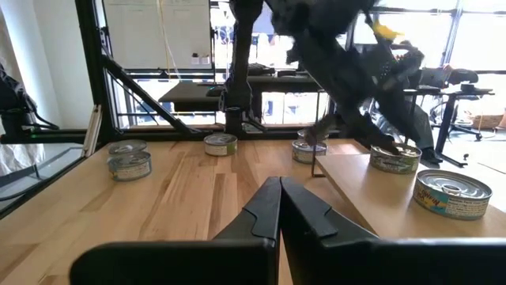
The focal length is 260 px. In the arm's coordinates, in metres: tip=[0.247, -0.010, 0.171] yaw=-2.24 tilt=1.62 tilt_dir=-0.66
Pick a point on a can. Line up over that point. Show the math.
Can: at (451, 193)
Where the gripper would land: below the image
Offset right in the image ≈ 0.236 m
Offset up in the image ≈ 0.192 m
Image right, in the arm's axes = (cos(yaw), sin(yaw)) = (cos(-2.24), sin(-2.24)) = (-0.620, -0.784)
Image up, in the arm's axes = (-sin(yaw), cos(yaw)) = (0.784, -0.620)
Move = offset right · image right + offset up · image up = 0.236 · (-0.620, -0.784) + 0.192 · (0.784, -0.620) = (0.004, -0.304) m
New position = tip + move = (0.247, -0.010) + (0.004, -0.304) = (0.251, -0.314) m
Distance to move = √(0.004² + (-0.304)²) = 0.304 m
Lined up before moving (within 0.02 m)? 0.304 ≥ 0.02, so no
